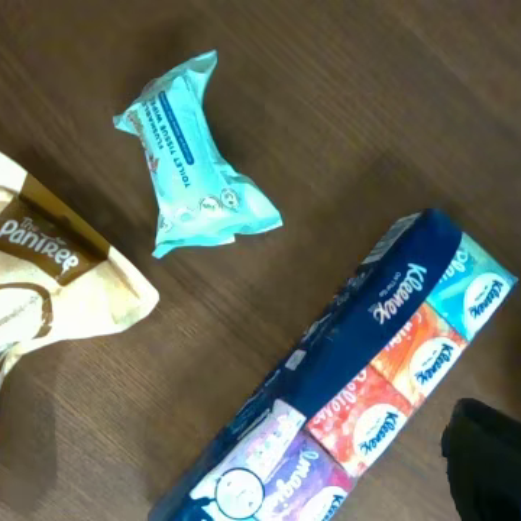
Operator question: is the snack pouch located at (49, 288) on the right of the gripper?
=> no
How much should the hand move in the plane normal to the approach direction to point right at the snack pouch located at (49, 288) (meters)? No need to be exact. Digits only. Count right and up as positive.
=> -0.10, -0.06
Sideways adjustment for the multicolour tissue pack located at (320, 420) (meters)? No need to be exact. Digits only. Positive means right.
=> 0.06
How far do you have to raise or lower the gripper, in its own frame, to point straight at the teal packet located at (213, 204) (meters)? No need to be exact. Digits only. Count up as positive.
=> -0.02
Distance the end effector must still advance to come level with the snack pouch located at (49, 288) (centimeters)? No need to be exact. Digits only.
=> 17
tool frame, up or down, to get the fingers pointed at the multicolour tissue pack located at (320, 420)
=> down
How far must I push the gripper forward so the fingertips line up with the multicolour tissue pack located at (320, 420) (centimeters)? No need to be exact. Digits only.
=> 13
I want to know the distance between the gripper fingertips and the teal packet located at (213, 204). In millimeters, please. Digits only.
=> 200
